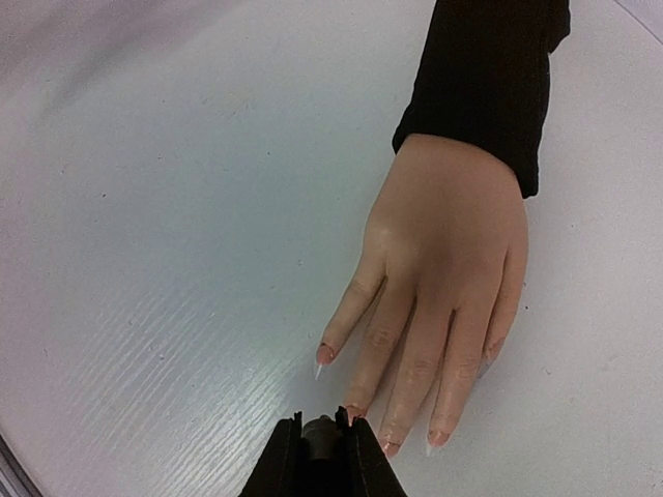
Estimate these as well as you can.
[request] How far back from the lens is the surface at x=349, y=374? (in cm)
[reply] Approx. 17 centimeters.
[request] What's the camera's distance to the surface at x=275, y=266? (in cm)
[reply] Approx. 18 centimeters.
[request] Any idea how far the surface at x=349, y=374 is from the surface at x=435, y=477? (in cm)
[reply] Approx. 8 centimeters.
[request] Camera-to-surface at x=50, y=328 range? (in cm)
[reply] Approx. 18 centimeters.
